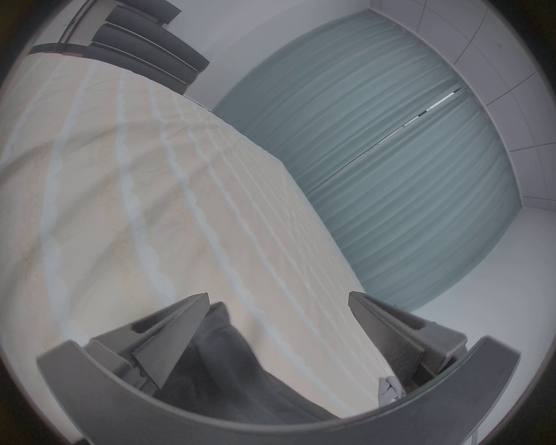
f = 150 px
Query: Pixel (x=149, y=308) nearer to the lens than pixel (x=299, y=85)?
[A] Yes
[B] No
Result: [A]
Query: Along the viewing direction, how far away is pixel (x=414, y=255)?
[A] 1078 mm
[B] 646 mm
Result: [A]
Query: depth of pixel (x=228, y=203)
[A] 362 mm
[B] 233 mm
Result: [B]
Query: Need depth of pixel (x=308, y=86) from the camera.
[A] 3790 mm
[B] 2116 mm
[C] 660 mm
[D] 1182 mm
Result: [D]
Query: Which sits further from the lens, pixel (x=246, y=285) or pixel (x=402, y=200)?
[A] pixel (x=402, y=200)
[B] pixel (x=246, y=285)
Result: [A]
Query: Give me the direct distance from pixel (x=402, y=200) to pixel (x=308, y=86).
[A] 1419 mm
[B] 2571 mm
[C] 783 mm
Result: [A]
